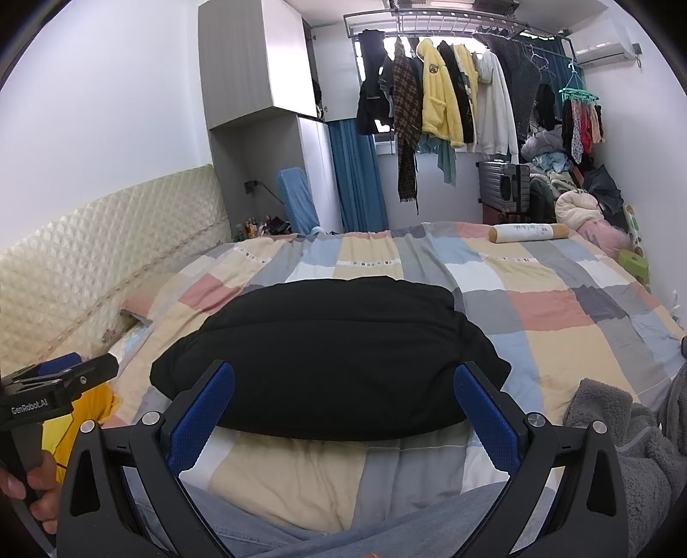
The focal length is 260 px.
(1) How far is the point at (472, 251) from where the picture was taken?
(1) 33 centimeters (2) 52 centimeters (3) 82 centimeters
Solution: 3
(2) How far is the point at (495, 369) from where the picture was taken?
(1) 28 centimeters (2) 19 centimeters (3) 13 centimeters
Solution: 1
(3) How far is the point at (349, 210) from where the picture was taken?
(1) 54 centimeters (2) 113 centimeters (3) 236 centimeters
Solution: 3
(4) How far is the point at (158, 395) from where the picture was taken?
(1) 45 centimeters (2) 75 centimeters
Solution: 1
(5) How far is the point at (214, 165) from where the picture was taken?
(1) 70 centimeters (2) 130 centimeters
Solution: 2
